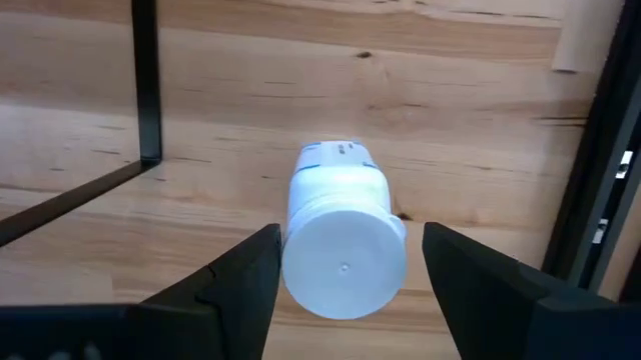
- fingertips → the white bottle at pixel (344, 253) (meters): 0.015
